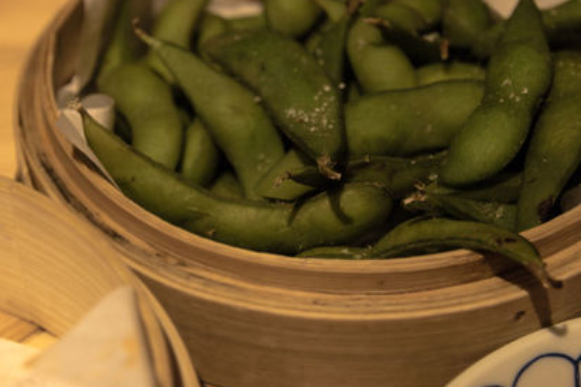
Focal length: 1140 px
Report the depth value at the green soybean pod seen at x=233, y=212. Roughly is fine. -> 0.22 meters, roughly.
